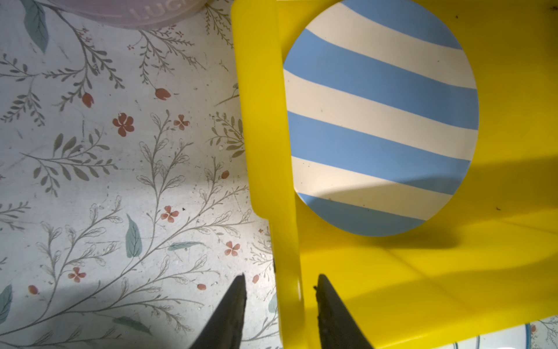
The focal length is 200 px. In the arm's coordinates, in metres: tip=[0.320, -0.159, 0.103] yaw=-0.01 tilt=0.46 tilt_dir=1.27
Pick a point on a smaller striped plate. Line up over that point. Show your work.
Smaller striped plate: pixel (380, 121)
Where the gripper would land: (277, 287)
Gap right in the picture ≈ 0.106 m
Gap up in the picture ≈ 0.094 m
Picture right, in the arm's axes = (cos(yaw), sin(yaw)) = (cos(-0.01), sin(-0.01)) = (1.000, -0.010)
Picture up, in the arm's axes = (-sin(yaw), cos(yaw)) = (0.010, 1.000)
Move = gap right × picture right + gap up × picture up = 0.106 × (1.000, -0.010) + 0.094 × (0.010, 1.000) = (0.107, 0.093) m
Goal = tip + move = (0.320, -0.159) + (0.107, 0.093) = (0.427, -0.066) m
Length of the move = √(0.107² + 0.093²) = 0.142 m
Lined up before the move (within 0.02 m)? 0.142 ≥ 0.02, so no
